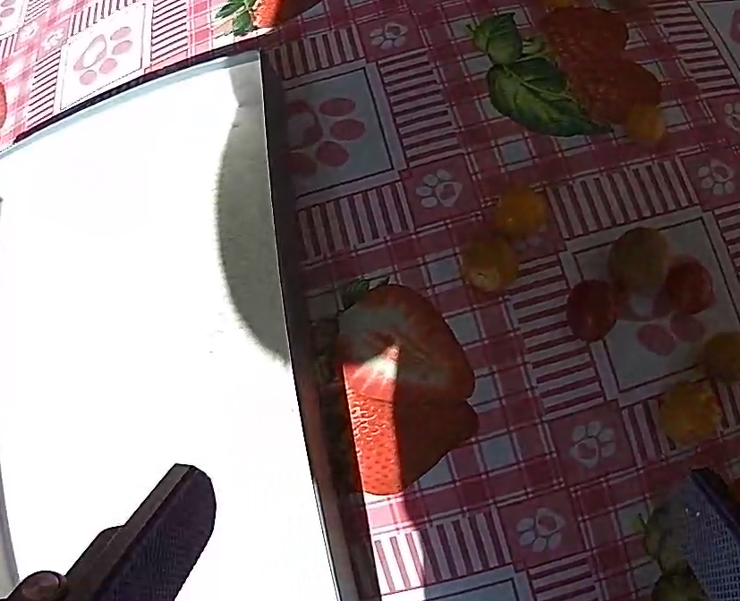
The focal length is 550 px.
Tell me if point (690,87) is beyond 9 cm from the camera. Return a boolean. True
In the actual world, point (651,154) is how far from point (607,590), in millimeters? 189
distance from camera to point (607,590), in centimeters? 18.3
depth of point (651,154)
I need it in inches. 8.6
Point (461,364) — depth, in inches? 8.5
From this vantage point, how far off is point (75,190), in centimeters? 27.0
